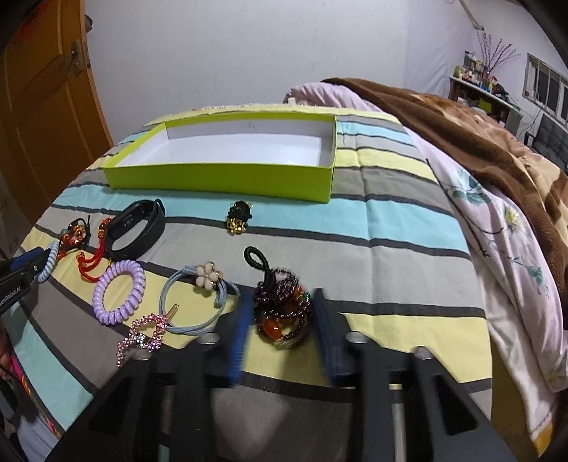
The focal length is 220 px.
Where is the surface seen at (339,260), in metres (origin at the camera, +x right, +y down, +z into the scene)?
(0.037, 0.020, 0.145)

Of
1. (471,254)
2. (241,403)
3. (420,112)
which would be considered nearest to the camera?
(241,403)

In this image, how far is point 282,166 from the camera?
170 mm

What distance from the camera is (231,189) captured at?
19.6cm

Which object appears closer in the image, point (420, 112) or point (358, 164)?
point (358, 164)

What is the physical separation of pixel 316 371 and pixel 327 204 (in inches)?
5.12

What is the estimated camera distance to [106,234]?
155 mm

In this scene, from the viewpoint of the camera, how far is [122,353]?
0.095 m

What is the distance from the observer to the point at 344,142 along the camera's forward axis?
0.890ft

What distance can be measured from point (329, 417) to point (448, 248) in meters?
0.149

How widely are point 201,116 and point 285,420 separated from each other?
368mm

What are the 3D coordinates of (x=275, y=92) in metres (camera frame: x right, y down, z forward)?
(-0.049, -0.853, 1.196)

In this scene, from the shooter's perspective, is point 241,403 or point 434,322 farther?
point 434,322

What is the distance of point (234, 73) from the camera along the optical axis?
40.98 inches

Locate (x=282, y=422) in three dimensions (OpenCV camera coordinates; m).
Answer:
(0.000, 0.090, 0.077)

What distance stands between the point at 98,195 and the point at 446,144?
697 mm

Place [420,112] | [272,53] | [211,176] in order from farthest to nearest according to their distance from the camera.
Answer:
[272,53] > [420,112] > [211,176]

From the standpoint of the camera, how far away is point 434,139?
423 millimetres

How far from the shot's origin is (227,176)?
0.186m

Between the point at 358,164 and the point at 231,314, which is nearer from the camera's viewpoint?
the point at 231,314

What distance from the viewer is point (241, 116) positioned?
0.290 m

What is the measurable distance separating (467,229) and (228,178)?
0.357 metres

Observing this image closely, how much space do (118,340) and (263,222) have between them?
0.137 metres
